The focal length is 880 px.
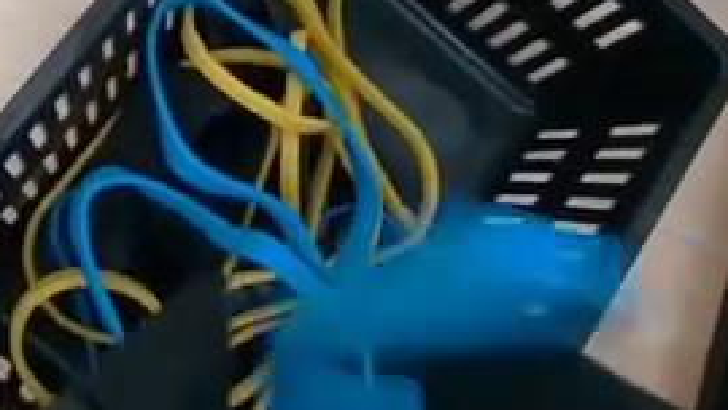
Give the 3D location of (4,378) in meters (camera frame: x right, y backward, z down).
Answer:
(-0.069, -0.162, 0.034)

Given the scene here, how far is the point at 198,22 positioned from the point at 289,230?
0.149 ft

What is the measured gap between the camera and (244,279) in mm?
178

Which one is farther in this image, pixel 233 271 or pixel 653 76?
pixel 653 76

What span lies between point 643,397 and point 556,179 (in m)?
0.14

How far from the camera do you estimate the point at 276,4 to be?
0.20 metres

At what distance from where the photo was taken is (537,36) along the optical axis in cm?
21.9

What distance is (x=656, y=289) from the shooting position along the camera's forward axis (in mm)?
254

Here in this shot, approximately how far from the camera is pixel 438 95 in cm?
22.9

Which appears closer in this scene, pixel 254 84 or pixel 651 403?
pixel 651 403

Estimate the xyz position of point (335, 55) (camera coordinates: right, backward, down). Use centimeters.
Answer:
(-0.7, -19.5, -3.3)

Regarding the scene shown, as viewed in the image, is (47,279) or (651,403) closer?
(651,403)

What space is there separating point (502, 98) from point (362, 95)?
49 mm

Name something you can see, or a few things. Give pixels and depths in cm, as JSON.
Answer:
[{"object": "small black basket", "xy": [281, 198], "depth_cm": 17.8}]

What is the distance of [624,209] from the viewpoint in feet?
0.63

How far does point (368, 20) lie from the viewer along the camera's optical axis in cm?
22.3

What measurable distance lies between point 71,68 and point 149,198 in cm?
3.3

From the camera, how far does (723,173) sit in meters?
0.27
